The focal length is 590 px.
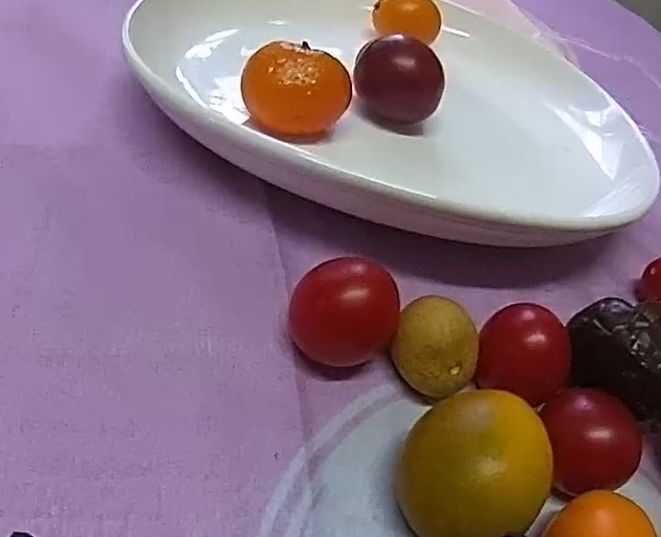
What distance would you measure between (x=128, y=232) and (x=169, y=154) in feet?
0.151

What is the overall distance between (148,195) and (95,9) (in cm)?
18.0

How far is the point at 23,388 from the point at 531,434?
0.129 m

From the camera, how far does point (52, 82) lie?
0.245 m

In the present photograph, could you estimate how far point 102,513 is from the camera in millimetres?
122

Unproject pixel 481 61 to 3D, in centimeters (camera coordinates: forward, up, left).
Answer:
(34.3, 13.0, -9.4)

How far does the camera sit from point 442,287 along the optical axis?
0.201 m

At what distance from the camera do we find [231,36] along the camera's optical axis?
0.293 m

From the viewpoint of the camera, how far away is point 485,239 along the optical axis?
19.2 cm

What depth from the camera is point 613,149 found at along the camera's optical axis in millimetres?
282

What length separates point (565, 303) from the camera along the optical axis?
214mm

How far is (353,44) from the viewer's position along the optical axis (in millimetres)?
324

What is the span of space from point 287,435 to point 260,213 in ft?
0.280

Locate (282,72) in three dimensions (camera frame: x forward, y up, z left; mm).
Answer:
(216, 75, 17)

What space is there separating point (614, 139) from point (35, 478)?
0.990 ft

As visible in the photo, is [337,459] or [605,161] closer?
[337,459]

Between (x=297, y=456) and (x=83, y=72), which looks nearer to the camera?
(x=297, y=456)

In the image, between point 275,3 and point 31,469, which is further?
point 275,3

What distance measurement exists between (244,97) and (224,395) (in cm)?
12.4

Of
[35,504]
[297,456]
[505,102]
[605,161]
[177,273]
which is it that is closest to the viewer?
[35,504]

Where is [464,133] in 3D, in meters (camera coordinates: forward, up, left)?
(0.277, 0.067, -0.065)

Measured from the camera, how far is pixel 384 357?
0.174 m

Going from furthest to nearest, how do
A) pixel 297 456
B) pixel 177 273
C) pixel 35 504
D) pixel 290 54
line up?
pixel 290 54 > pixel 177 273 > pixel 297 456 > pixel 35 504
